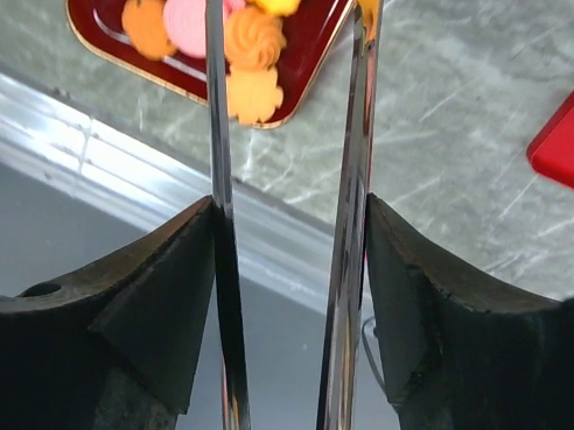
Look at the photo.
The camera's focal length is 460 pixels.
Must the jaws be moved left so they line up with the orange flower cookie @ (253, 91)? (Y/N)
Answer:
Y.
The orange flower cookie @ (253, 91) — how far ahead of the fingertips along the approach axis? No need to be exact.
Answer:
0.15m.
